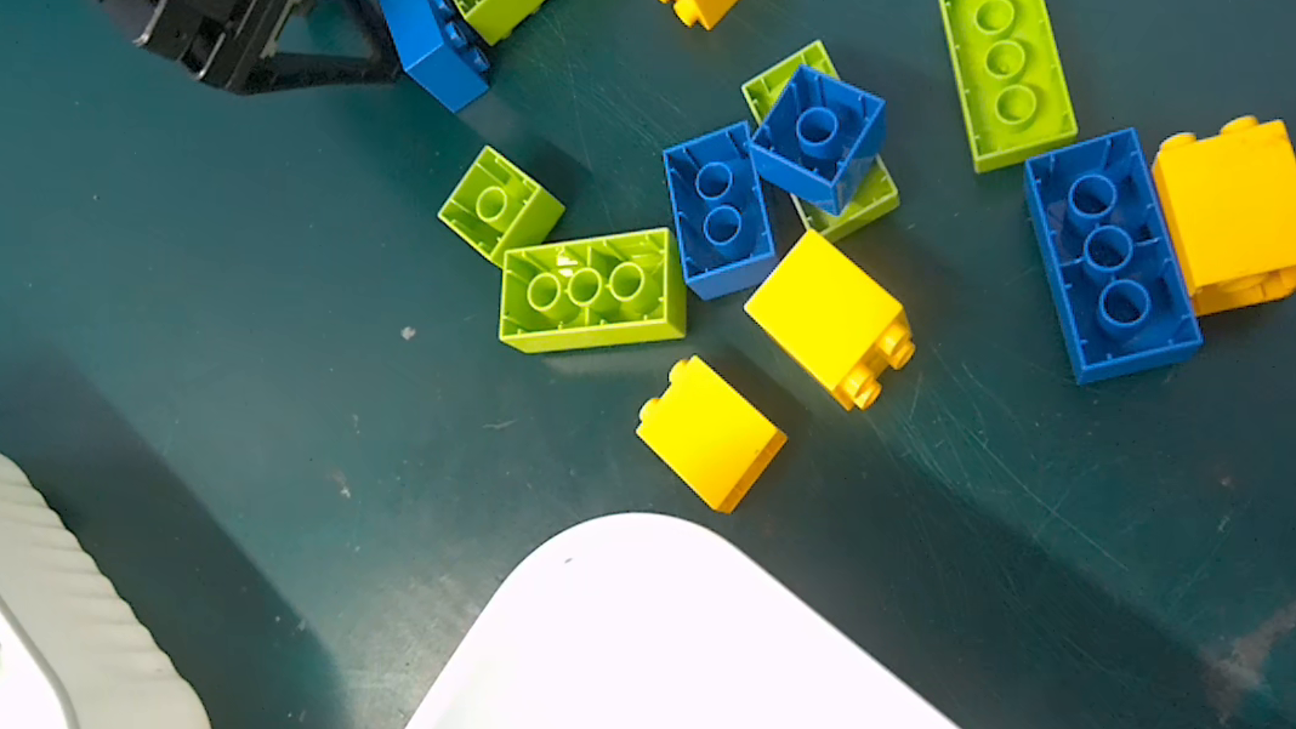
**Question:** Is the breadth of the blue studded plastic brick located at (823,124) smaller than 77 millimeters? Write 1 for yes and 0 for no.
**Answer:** 1

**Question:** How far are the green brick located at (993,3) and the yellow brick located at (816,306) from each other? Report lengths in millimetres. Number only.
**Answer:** 117

